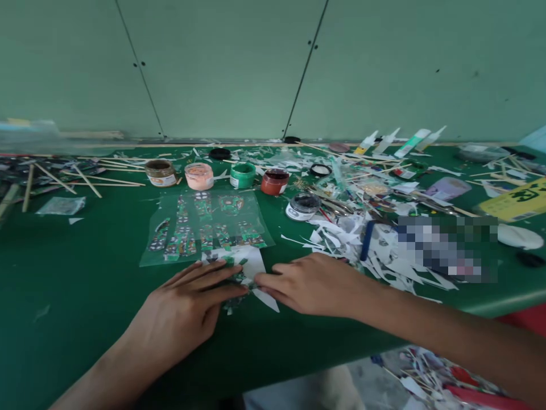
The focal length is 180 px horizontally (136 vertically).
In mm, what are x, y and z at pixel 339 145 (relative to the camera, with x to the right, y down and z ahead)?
(214, -260, 654)

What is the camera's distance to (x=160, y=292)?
0.184 meters

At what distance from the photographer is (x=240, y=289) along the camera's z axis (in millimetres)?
224

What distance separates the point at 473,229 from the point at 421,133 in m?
0.376

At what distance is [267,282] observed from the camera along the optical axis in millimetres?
218

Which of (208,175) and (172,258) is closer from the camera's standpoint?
(172,258)

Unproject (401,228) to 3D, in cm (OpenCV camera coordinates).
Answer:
(24.3, 6.1, 39.2)

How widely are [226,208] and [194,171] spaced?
12.8 centimetres

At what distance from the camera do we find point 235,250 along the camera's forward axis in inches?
10.61

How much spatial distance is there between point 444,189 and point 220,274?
1.748ft

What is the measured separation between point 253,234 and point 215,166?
10.22 inches

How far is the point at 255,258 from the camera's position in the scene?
10.87 inches

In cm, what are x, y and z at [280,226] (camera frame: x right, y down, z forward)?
(1.2, 5.2, 33.7)

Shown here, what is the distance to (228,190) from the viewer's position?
38.2 centimetres

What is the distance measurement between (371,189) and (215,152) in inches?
16.29

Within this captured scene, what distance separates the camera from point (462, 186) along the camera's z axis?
0.464m

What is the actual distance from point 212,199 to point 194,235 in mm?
103

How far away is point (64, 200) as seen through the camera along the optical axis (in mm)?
288

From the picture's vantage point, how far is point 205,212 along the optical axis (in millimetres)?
330

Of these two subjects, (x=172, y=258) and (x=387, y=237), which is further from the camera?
(x=387, y=237)
